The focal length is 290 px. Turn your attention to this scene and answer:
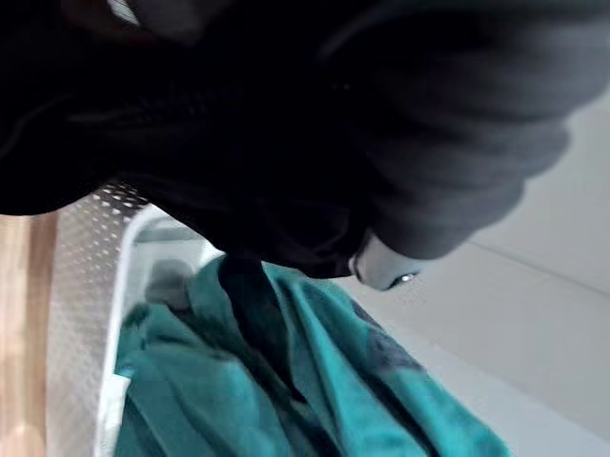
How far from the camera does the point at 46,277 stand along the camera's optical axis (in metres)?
0.22

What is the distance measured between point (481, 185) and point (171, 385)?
233 millimetres

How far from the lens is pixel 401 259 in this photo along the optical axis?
77mm

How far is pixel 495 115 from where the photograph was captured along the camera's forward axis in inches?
1.86

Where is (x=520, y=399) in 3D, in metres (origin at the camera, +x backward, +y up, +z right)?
(-0.367, -0.210, 0.266)

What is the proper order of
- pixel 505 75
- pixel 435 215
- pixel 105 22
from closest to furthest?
pixel 505 75, pixel 435 215, pixel 105 22

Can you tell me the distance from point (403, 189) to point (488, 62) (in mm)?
26

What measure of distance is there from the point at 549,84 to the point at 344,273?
66 millimetres

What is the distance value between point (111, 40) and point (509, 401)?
49.8 centimetres

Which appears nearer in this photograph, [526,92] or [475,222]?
[526,92]

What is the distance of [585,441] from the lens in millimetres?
328

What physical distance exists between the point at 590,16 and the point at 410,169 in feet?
0.10

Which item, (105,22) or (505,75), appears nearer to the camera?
(505,75)

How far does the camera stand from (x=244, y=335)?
0.21m

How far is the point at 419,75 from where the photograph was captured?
48 mm

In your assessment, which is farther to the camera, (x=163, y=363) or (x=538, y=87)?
(x=163, y=363)

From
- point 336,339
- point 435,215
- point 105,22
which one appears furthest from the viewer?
point 336,339

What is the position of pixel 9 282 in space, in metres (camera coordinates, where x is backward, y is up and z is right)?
(-0.221, -0.036, -0.240)

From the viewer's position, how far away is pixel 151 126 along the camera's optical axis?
0.290ft

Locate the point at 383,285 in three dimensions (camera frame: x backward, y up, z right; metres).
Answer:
(-0.089, -0.015, 0.022)

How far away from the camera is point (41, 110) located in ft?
0.32

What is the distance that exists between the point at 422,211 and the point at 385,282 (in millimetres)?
31

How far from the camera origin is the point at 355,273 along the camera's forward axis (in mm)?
91
